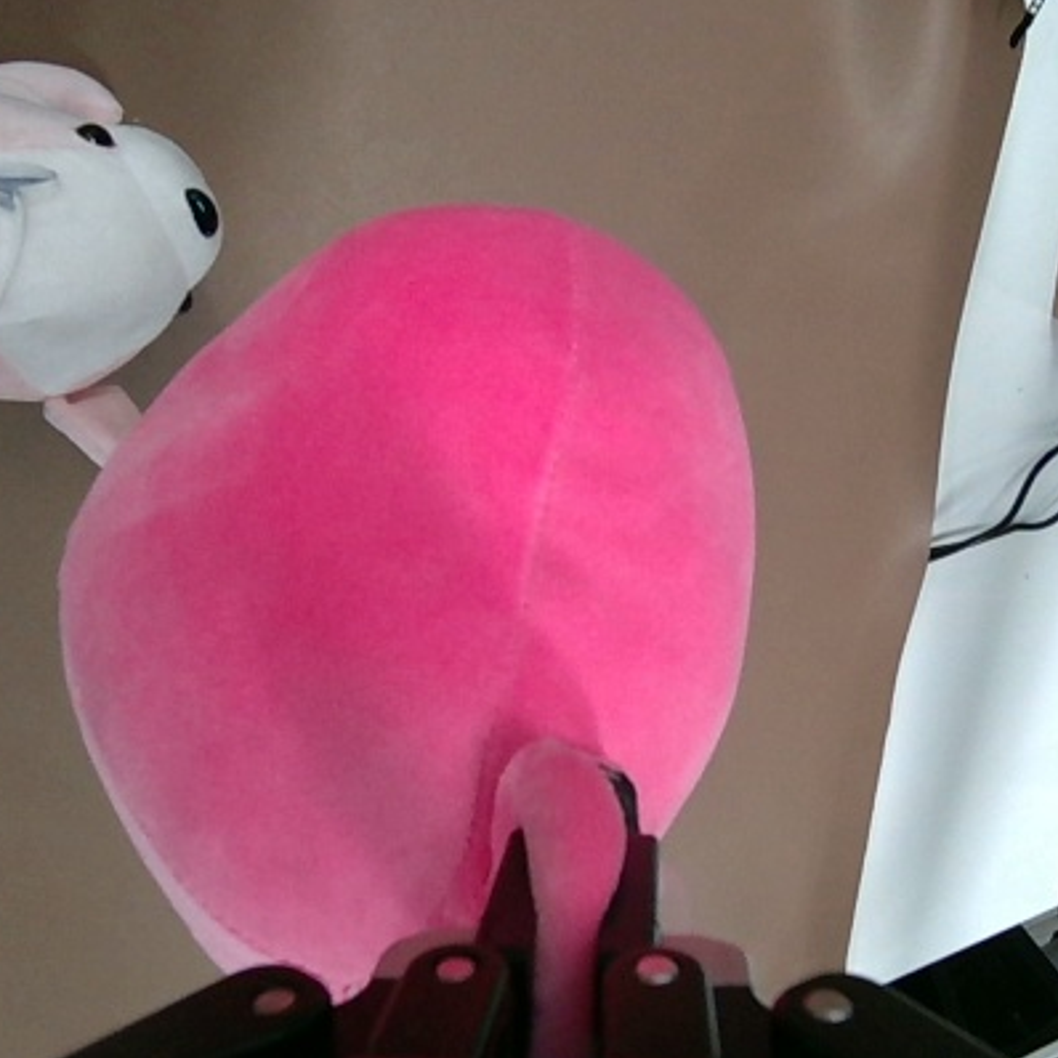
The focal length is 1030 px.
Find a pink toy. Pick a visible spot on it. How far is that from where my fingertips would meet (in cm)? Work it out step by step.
Where the fingertips would meet: pixel (584, 938), depth ≈ 16.4 cm
Pink toy: pixel (408, 564), depth ≈ 18.3 cm
Ahead = object depth − fingertip depth = 18.3 − 16.4 = 1.9 cm
Right of the fingertips ≈ -3.2 cm
Down from the fingertips ≈ -5.9 cm
Distance = √(ahead² + right² + down²) = √(1.9² + (-3.2)² + (-5.9)²) = 7.0 cm
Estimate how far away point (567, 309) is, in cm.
20.3
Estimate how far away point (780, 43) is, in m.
0.539
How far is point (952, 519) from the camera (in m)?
0.854
